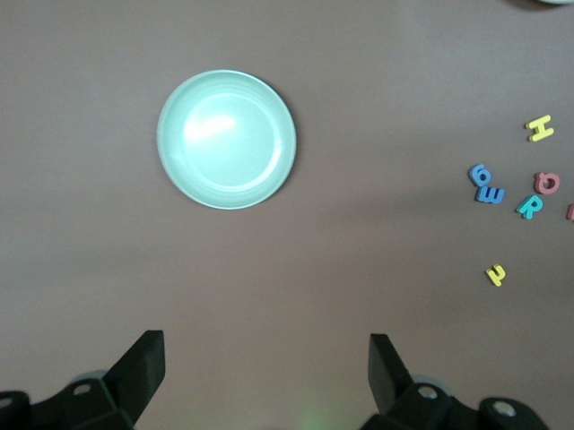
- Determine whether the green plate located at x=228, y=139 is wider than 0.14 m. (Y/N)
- Y.
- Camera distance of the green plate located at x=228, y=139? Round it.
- 52 cm.
